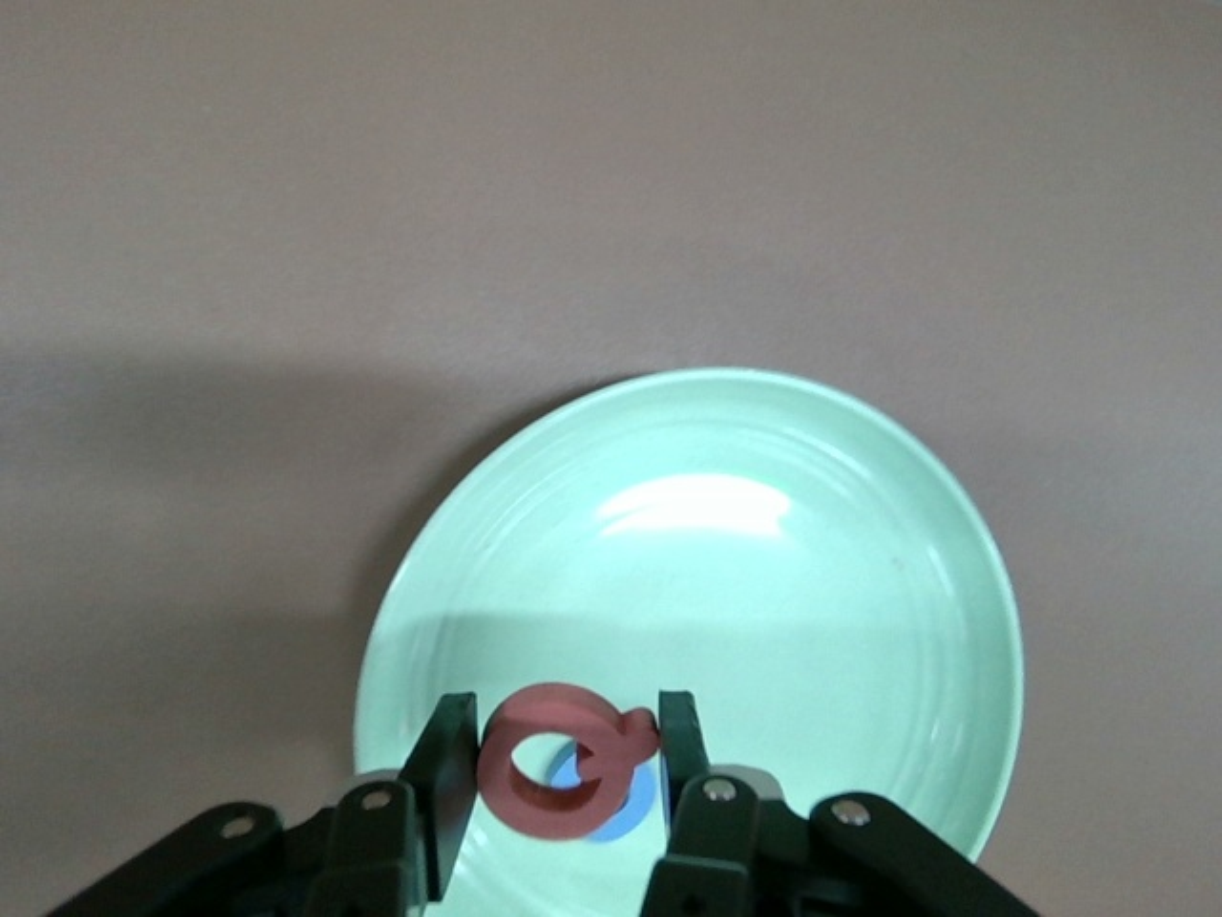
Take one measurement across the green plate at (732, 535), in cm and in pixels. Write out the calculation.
Real span ≈ 18.3 cm
Edge pixels: (411, 549), (1018, 635)
Apparent span = √((1018 − 411)² + (635 − 549)²) = 613 px
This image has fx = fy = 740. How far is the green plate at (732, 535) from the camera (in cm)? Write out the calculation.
Depth = focal length × real span / apparent span = 740 × 18.3 / 613 = 22.1 cm
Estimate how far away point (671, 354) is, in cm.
22.8
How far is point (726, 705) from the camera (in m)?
0.229
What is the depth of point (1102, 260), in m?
0.259
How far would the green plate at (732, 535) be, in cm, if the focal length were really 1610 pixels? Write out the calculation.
Depth = focal length × real span / apparent span = 1610 × 18.3 / 613 = 48.1 cm
